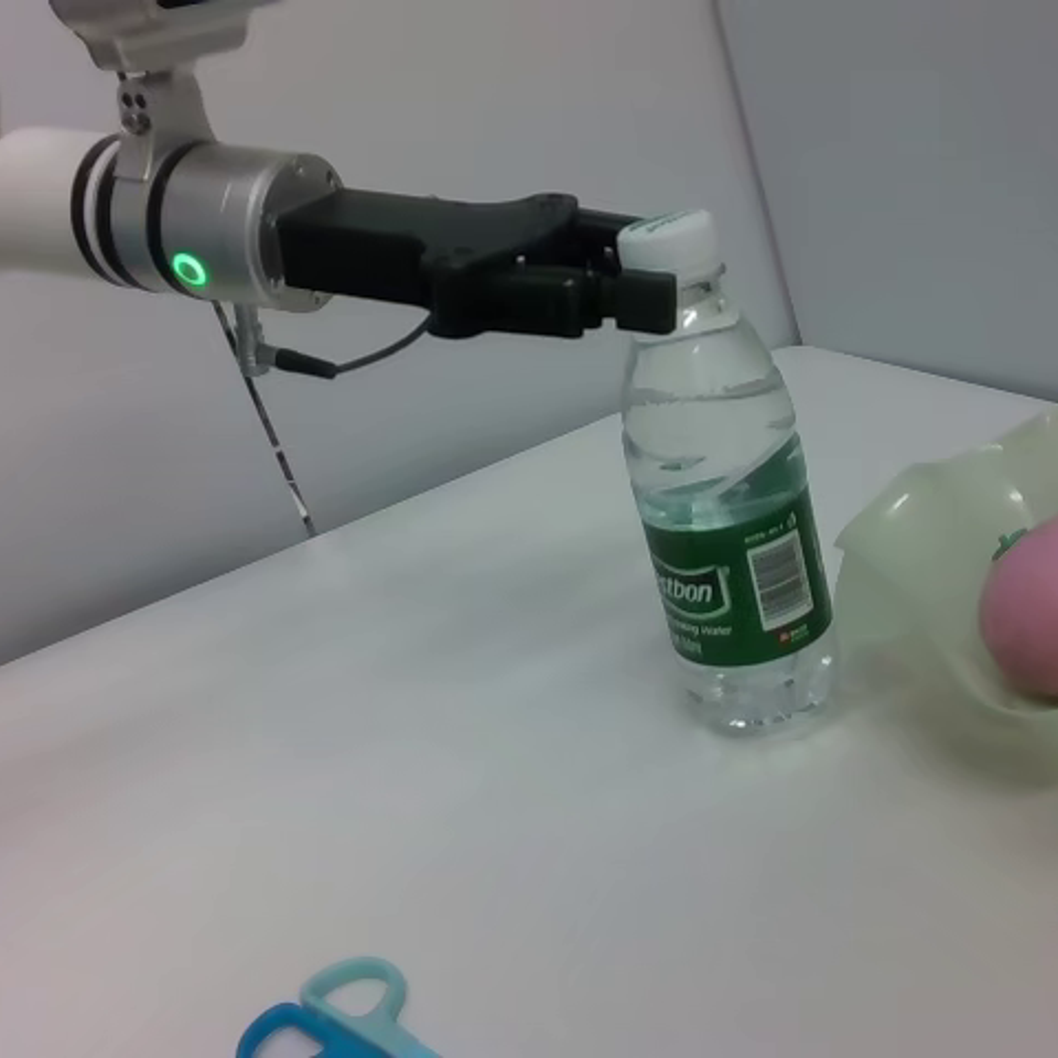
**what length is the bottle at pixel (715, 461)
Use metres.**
I'd guess 0.182 m.

